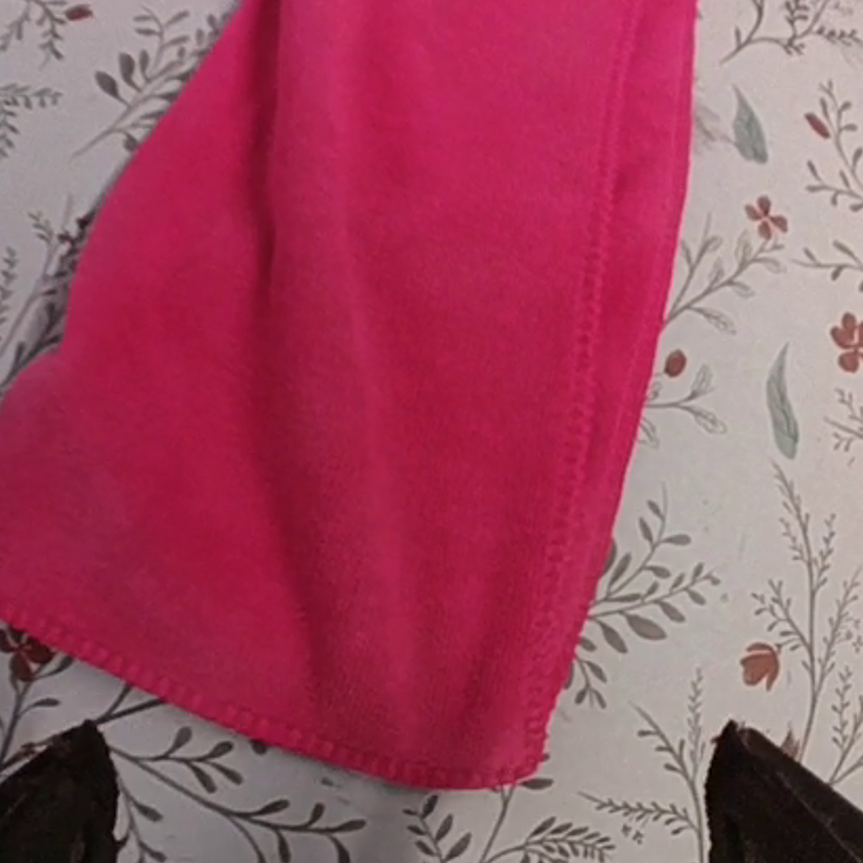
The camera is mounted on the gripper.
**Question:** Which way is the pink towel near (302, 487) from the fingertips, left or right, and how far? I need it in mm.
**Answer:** It's 24 millimetres to the left.

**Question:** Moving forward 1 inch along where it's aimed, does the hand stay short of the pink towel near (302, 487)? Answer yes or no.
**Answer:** yes

